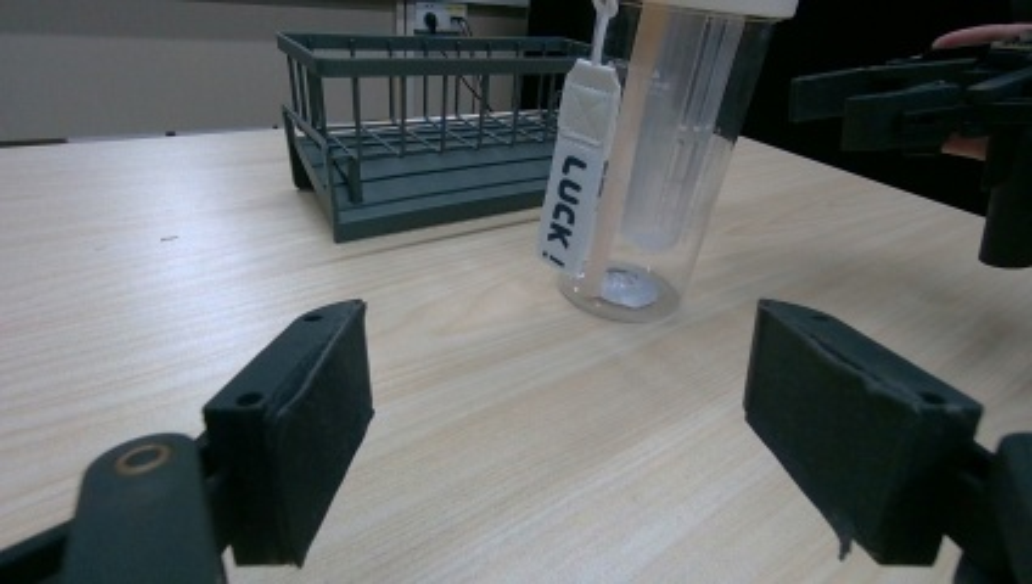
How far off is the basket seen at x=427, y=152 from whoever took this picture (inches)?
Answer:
Looks like 16in.
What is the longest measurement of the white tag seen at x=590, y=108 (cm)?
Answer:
Estimated 10cm.
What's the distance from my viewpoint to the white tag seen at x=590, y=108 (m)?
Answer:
It's 0.23m away.
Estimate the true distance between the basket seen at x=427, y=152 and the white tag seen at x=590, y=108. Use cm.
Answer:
Approximately 19cm.
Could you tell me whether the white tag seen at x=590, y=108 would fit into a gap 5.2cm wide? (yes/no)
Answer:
yes
